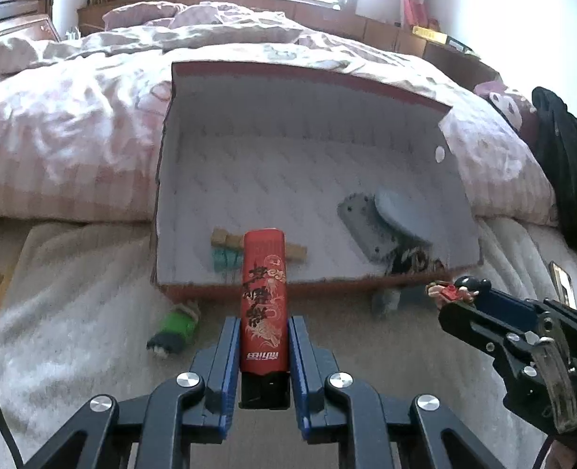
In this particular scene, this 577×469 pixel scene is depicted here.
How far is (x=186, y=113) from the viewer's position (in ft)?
0.771

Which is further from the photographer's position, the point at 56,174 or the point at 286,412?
the point at 56,174

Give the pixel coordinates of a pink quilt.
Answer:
[19,132]

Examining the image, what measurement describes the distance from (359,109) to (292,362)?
245mm

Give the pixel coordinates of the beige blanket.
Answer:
(77, 310)

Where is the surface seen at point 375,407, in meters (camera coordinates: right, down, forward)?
(0.025, 0.046, 0.065)

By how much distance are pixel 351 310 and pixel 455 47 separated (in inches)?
96.51

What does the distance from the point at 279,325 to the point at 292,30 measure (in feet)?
1.859

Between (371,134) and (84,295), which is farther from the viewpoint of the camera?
(371,134)

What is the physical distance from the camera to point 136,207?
0.233 metres

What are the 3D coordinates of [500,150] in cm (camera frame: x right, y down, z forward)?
(36.5, -14.7, 38.4)

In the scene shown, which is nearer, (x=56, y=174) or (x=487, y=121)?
(x=56, y=174)

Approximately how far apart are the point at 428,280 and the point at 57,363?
0.299m

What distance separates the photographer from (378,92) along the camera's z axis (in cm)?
24.0

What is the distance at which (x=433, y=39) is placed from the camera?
5.675ft

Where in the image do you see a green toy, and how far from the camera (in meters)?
(175, 326), 0.170 meters

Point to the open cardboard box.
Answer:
(397, 96)

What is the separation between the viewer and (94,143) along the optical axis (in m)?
0.223

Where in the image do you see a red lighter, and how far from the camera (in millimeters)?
(262, 298), 118 millimeters

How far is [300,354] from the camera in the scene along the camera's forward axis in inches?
3.70

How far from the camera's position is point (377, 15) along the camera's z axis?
82.37 inches

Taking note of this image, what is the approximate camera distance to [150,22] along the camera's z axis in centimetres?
76.3
